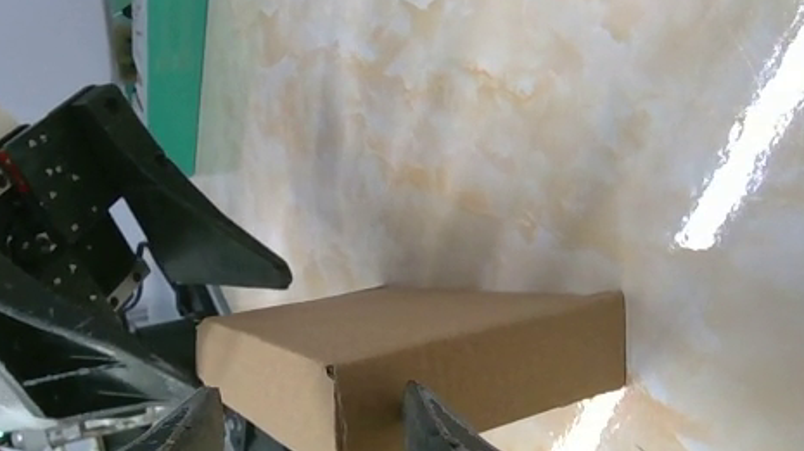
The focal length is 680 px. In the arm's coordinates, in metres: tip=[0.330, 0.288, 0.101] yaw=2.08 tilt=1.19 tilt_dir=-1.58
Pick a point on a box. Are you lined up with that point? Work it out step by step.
Box: at (320, 370)
Going straight down, the gripper lands at: (354, 390)
Error right in the image ≈ -0.006 m
Error up in the image ≈ 0.003 m
Image right, in the arm's axes = (cos(yaw), sin(yaw)) = (cos(2.08), sin(2.08)) = (-0.487, 0.873)
Image up, in the arm's axes = (-sin(yaw), cos(yaw)) = (-0.873, -0.487)
Move = error right × image right + error up × image up = -0.006 × (-0.487, 0.873) + 0.003 × (-0.873, -0.487) = (0.000, -0.007) m
Target = tip + move = (0.330, 0.288) + (0.000, -0.007) = (0.330, 0.281) m
Length of the move = √(0.000² + (-0.007)²) = 0.007 m
Lined up (within 0.02 m)? 0.007 < 0.02, so yes
